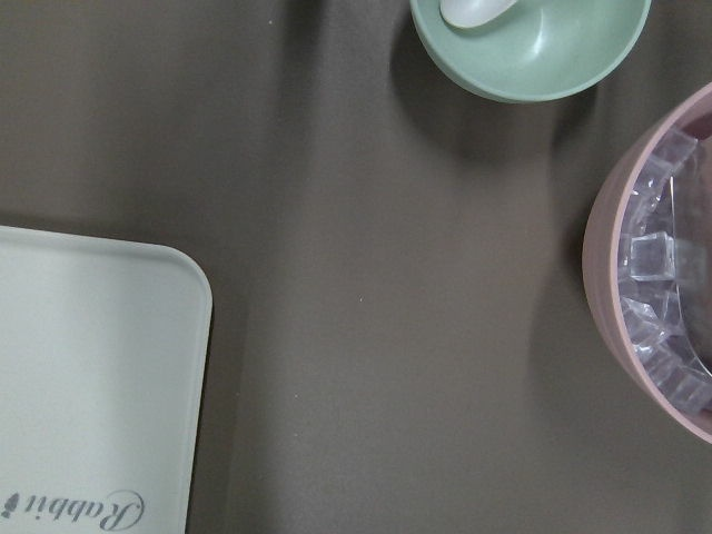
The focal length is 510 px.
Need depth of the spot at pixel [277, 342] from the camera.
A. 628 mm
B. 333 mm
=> B
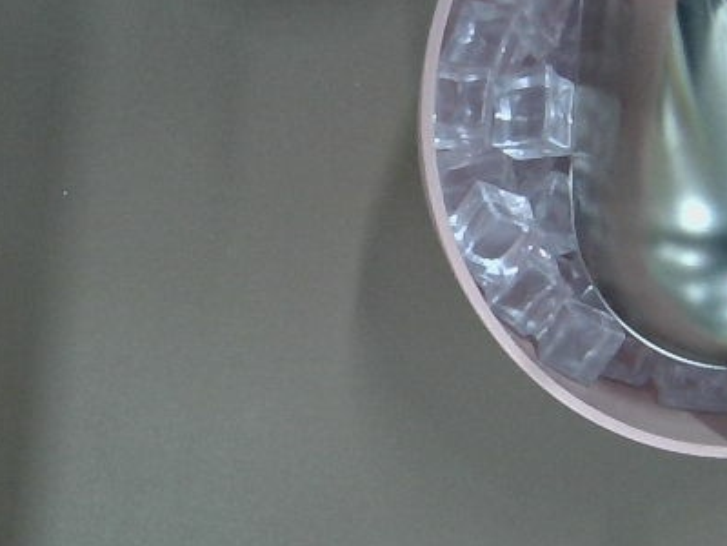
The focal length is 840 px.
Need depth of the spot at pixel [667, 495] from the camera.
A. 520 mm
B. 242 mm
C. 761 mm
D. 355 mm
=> D
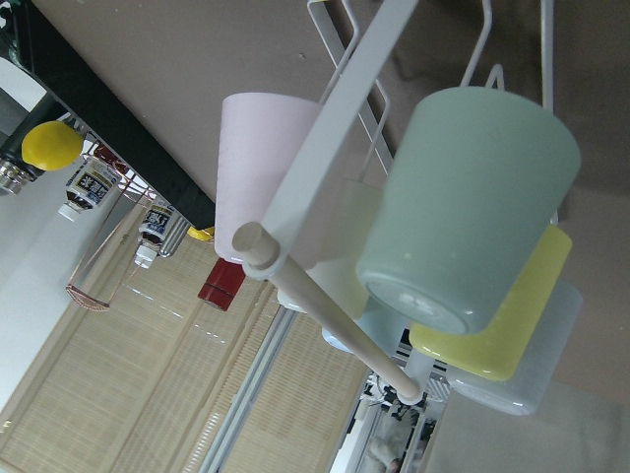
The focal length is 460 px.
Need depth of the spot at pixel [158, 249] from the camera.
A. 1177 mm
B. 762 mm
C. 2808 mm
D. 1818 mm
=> B
